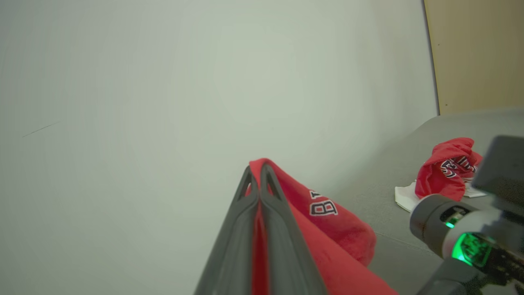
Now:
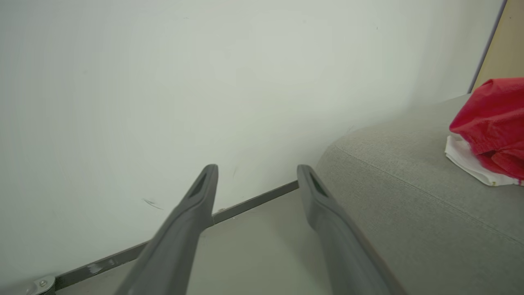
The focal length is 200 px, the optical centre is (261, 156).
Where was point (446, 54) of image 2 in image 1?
[397, 98]
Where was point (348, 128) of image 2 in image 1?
[338, 184]
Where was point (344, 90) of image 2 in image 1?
[322, 159]
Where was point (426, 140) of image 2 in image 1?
[384, 193]
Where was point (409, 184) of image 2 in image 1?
[376, 233]
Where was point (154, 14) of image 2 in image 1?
[179, 164]
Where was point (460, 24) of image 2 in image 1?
[397, 75]
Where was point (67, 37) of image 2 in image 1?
[129, 196]
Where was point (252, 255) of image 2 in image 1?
out of view
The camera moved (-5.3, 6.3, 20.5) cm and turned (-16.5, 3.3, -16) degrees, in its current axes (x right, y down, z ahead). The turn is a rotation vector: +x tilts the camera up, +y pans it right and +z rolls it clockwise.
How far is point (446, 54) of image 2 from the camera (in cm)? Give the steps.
Same point in image 1: (397, 98)
Lens distortion: too large to triangulate
Depth: about 103.9 cm
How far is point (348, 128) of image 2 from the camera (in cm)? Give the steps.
Same point in image 1: (338, 184)
Lens distortion: small
Corrected for the turn = (338, 184) rotated by (16.5, -3.3, 16) degrees = (322, 145)
Disparity in x = 322 - 348 = -26 px
Pixels from centre = 322 - 261 = 61 px
Depth = (focal length * move right - pixels from centre * move ahead) / disparity = (200 * (-5.3) - 61 * 20.5) / (-26) = (-1060 - 1250.5) / (-26) = -2310.5 / (-26) = 88.9 cm
